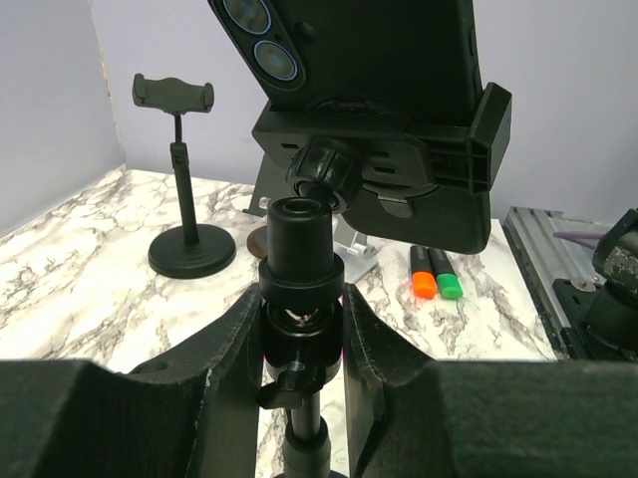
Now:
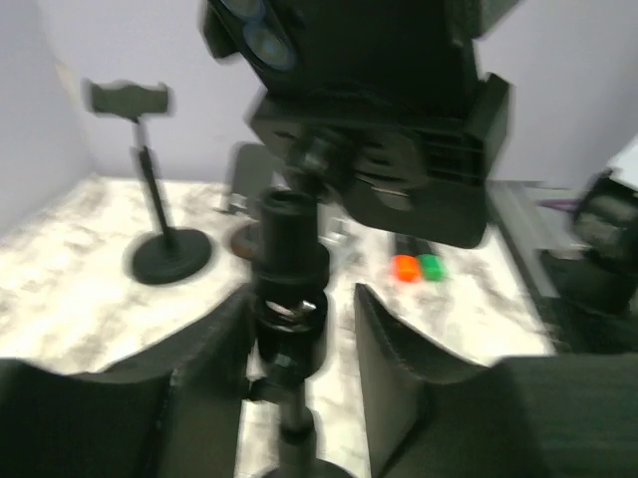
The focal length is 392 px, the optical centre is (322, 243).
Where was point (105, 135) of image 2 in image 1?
[137, 128]
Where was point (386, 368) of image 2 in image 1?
on the gripper
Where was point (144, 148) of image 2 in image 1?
[179, 144]
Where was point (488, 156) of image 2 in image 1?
moved
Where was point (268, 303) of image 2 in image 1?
moved
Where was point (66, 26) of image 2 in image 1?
[113, 21]
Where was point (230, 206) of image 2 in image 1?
[252, 207]
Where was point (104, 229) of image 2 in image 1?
[130, 220]
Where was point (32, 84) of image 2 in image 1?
[75, 73]
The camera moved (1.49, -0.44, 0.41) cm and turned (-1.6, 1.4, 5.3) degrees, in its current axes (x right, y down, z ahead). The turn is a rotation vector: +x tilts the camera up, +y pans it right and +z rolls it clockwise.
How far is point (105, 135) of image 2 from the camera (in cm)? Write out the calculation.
Match in image 1: (137, 128)
Lens distortion: small
Corrected for the turn = (137, 128) rotated by (1.6, -1.4, -5.3) degrees = (113, 133)
Shift in x = 113 - 105 = 8 px, too small to triangulate
Estimated depth ≈ 72.8 cm
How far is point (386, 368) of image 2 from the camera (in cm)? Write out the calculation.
Match in image 1: it moves with the camera, so can't triangulate
Estimated depth ≈ 7.2 cm
